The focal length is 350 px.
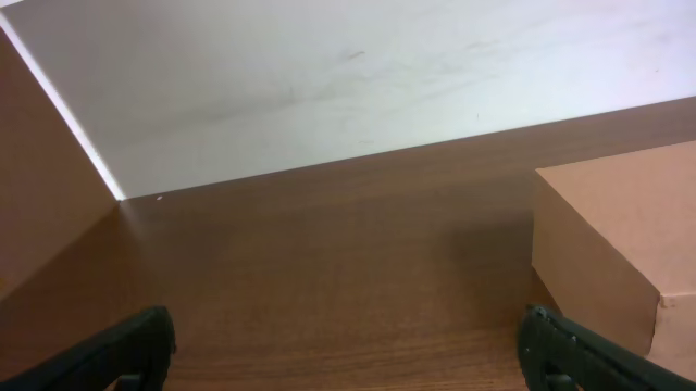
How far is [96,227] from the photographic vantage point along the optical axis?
64.0 cm

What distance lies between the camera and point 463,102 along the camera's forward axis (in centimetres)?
57.8

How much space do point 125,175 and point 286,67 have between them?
0.409 m

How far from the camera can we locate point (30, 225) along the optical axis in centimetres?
55.1

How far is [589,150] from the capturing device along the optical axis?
47.4 cm

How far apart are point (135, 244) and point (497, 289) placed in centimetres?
51.7

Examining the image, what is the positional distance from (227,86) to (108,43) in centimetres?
20.3

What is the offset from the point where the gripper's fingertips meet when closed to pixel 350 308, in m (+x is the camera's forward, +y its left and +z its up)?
(0.237, -0.001, -0.073)

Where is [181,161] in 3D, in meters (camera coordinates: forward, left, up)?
(0.678, 0.326, 0.067)

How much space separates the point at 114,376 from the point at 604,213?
0.252 metres

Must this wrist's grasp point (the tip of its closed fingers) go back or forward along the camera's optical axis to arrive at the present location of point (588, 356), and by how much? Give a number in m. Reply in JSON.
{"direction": "back", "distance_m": 0.027}

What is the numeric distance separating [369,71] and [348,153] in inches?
5.87

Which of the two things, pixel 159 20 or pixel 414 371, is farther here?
pixel 159 20

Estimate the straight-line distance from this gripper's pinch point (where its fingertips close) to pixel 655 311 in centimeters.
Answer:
16.5

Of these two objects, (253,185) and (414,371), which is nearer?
(414,371)

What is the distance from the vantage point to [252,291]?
38.4 centimetres

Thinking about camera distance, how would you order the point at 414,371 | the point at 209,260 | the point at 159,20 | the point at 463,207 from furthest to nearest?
1. the point at 159,20
2. the point at 209,260
3. the point at 463,207
4. the point at 414,371

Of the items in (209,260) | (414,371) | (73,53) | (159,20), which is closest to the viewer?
(414,371)

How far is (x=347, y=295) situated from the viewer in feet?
1.138

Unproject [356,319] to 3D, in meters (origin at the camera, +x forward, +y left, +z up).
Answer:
(0.319, -0.005, -0.112)

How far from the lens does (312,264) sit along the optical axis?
1.315 feet

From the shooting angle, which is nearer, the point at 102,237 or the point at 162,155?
the point at 102,237

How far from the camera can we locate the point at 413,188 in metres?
0.497

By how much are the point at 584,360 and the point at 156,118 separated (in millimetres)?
716

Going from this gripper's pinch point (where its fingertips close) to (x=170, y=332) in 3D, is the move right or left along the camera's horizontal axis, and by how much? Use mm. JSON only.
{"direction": "left", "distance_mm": 48}

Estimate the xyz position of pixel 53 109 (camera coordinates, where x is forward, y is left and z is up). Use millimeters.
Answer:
(627, 532, 156)

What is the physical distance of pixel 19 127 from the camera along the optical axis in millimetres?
561
